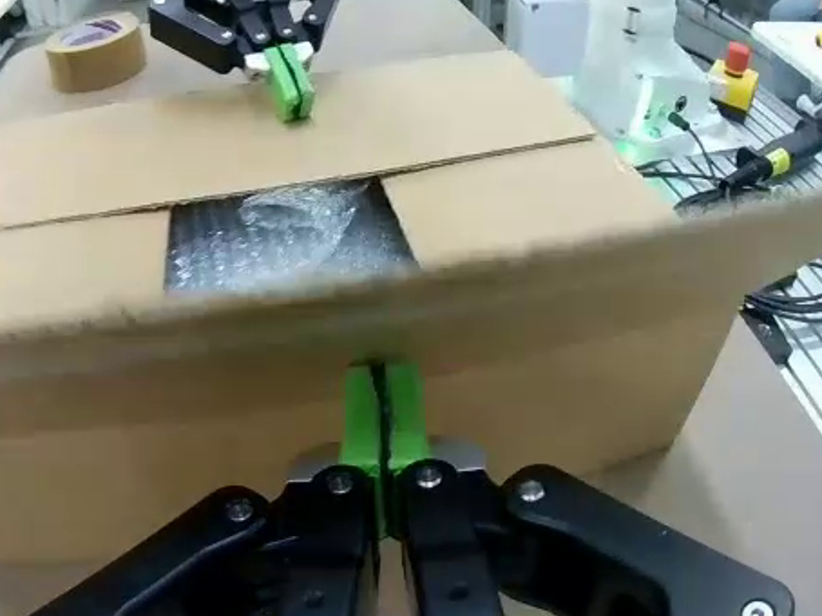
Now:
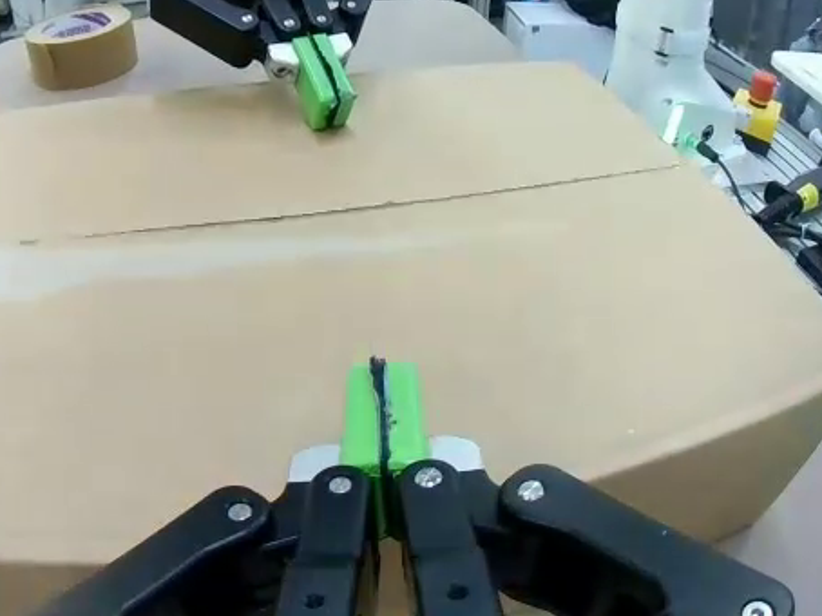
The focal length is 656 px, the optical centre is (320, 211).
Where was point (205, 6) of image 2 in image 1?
[192, 26]
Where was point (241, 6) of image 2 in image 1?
[222, 24]
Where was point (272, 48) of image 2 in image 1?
[248, 57]
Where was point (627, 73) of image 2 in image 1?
[602, 51]
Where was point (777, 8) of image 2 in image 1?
out of view
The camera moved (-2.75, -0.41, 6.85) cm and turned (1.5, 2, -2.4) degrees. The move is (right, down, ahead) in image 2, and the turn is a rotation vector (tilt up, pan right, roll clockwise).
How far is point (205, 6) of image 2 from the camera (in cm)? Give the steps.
Match in image 1: (192, 26)
Lens distortion: too large to triangulate
Depth by eye: about 27.7 cm
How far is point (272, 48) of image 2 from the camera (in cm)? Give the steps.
Match in image 1: (248, 57)
Lens distortion: small
With the camera's turn undone = (248, 57) rotated by (-1.5, -2, 2.4) degrees = (231, 71)
Disparity in x = 231 - 272 = -41 px
Pixels from centre = 231 - 320 = -89 px
Depth = (focal length * move right - pixels from centre * move ahead) / disparity = (656 * (-2.75) - (-89) * 6.85) / (-41) = (-1804 - (-609.65)) / (-41) = -1194.35 / (-41) = 29.1 cm
